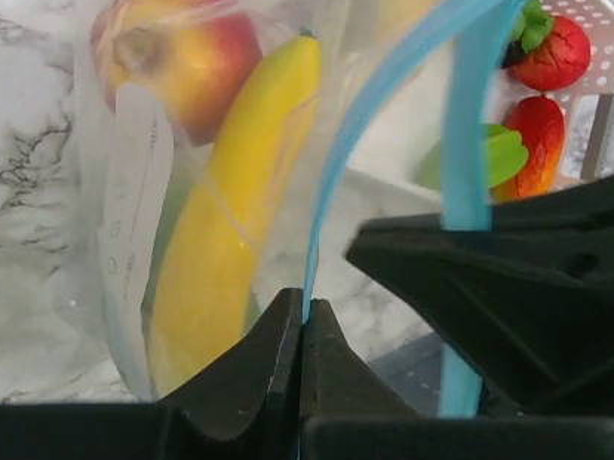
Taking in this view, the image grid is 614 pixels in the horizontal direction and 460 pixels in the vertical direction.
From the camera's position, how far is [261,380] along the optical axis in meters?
0.088

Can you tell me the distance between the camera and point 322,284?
45.5cm

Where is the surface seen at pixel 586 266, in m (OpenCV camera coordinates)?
(0.074, 0.010, 0.150)

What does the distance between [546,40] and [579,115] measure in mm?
120

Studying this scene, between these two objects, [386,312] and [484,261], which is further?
[386,312]

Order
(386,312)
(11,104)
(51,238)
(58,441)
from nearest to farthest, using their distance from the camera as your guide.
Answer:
(58,441) → (11,104) → (51,238) → (386,312)

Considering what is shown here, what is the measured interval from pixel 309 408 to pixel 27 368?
1.018ft

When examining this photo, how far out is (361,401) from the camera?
80mm

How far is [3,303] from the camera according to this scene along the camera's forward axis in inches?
12.82

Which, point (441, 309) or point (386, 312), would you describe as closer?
point (441, 309)

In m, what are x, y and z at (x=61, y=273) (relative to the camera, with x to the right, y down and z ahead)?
(-0.143, 0.026, 0.341)

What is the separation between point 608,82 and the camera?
0.511 m

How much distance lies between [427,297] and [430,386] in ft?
1.249

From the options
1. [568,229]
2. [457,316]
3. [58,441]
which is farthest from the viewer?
[457,316]

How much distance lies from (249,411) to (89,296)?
0.303 metres

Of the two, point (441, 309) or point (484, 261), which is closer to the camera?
point (484, 261)

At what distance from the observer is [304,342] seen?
0.359 feet

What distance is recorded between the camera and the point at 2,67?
0.310 m

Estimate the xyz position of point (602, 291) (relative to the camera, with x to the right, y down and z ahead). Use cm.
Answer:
(7.6, 1.6, 14.6)

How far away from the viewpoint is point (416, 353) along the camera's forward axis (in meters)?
0.527

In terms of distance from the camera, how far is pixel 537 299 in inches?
6.63

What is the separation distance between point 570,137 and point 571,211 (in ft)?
1.522

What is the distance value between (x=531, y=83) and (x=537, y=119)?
0.034 meters
